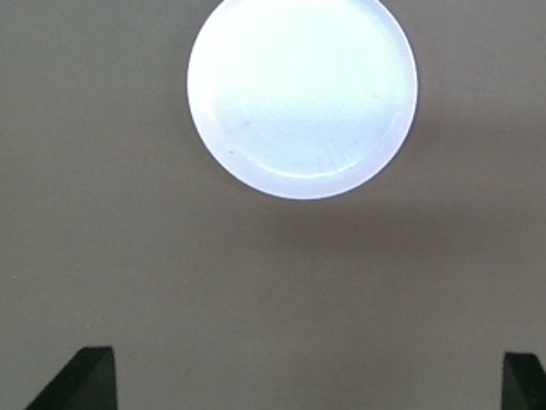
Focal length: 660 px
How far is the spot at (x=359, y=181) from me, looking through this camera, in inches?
21.4 in, roughly.
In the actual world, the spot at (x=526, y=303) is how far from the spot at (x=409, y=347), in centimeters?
Estimated: 11.2 cm.
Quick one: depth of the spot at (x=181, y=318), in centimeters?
I'd say 62.0 cm.
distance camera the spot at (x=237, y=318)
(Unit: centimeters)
About 61.3 cm.
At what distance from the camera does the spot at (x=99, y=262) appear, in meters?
I'd say 0.614 m.
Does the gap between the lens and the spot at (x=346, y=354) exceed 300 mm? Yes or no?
Yes.
